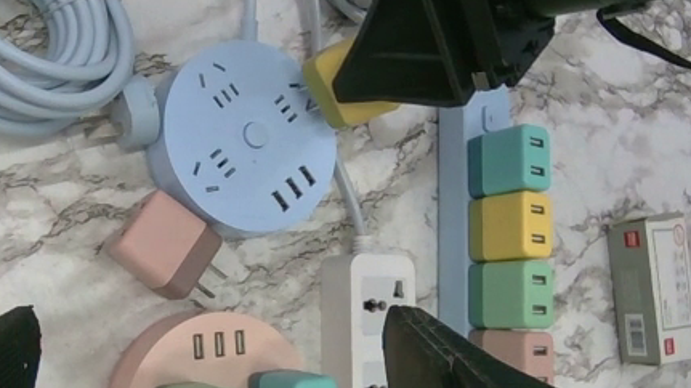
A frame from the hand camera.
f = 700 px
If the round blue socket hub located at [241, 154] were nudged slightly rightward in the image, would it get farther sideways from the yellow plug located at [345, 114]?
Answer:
no
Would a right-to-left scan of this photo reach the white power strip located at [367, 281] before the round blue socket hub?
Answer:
yes
